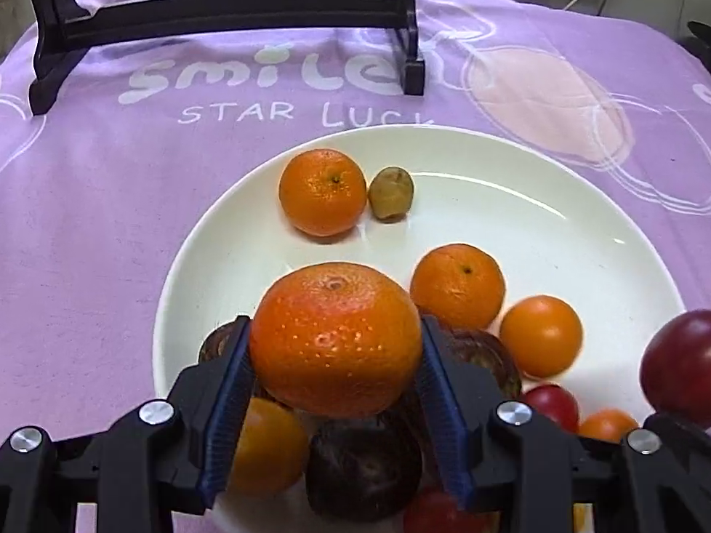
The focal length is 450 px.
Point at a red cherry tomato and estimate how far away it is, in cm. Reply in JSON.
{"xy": [435, 526], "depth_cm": 12.3}
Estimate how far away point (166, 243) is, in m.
0.241
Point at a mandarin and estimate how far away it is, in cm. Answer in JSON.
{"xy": [334, 345], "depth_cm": 9.5}
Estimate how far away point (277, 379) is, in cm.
9.7
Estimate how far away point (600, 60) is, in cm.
39.5
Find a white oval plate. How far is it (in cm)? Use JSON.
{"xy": [556, 236], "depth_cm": 23.9}
